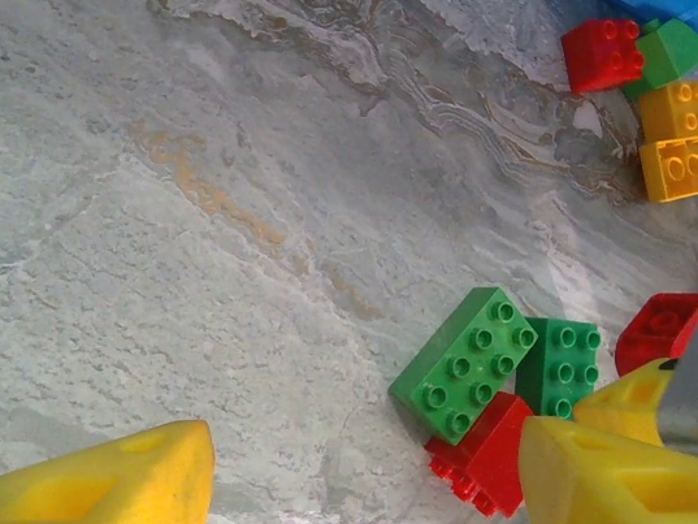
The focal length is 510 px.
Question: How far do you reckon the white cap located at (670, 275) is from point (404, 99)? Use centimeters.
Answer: not in this picture

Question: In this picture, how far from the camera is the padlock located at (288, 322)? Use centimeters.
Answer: not in the image

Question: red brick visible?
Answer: yep

